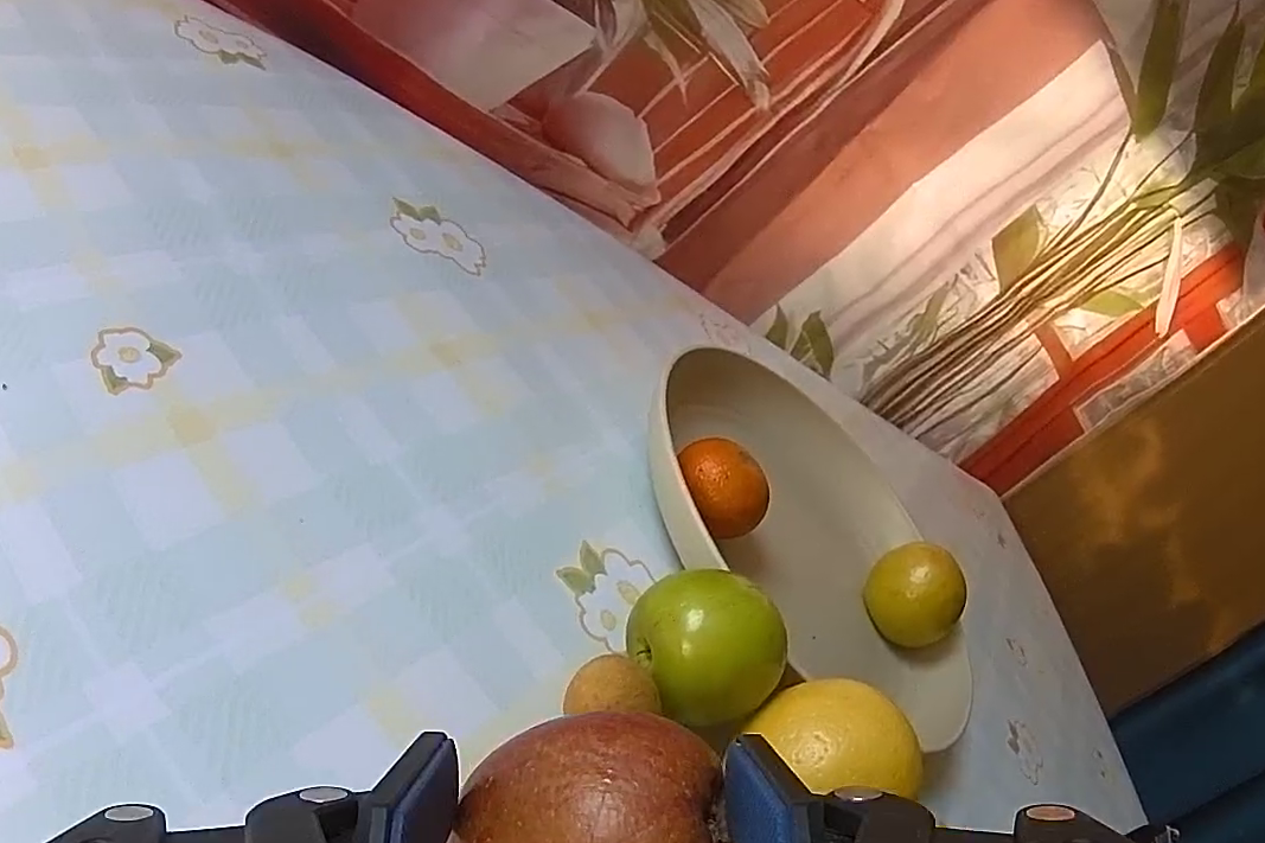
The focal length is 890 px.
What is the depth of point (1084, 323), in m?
0.689
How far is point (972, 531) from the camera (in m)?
0.604
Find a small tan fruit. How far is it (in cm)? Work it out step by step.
Position in the image: (607, 683)
Opposite edges: (569, 685), (655, 682)
Size in pixels = √((655 - 569)² + (685 - 682)²) = 86 px
Physical size ≈ 2.3 cm
Distance = focal length · physical size / size in pixels = 890 · 2.3 / 86 = 23.8 cm
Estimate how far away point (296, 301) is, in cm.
25.4
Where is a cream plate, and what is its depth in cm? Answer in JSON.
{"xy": [831, 517], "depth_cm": 41.3}
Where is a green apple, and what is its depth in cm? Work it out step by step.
Position in the image: (707, 634)
Opposite edges: (668, 575), (752, 711)
Size in pixels = √((752 - 668)² + (711 - 575)²) = 160 px
Physical size ≈ 4.5 cm
Distance = focal length · physical size / size in pixels = 890 · 4.5 / 160 = 25.0 cm
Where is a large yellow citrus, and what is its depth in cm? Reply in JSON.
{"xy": [838, 730], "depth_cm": 23.3}
